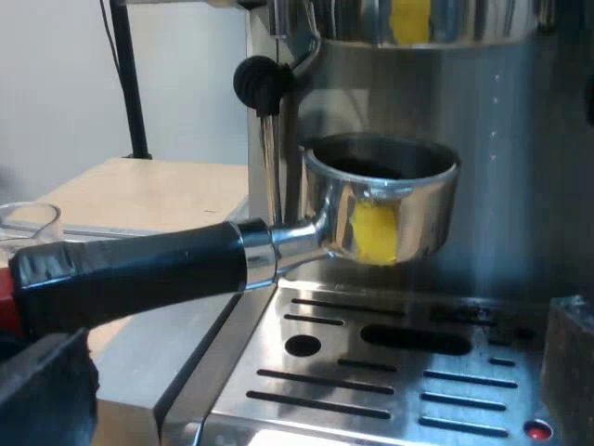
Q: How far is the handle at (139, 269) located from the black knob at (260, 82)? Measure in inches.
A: The segment joining the handle at (139, 269) and the black knob at (260, 82) has a length of 5.7 in.
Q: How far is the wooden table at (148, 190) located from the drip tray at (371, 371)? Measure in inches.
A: The segment joining the wooden table at (148, 190) and the drip tray at (371, 371) has a length of 18.4 in.
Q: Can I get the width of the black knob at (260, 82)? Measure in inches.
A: The real width of the black knob at (260, 82) is roughly 1.1 in.
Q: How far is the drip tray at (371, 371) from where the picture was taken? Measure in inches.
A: The camera is separated from the drip tray at (371, 371) by 11.0 in.
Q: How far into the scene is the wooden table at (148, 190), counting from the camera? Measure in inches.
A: Looking through the camera, the wooden table at (148, 190) is about 26.6 in away.
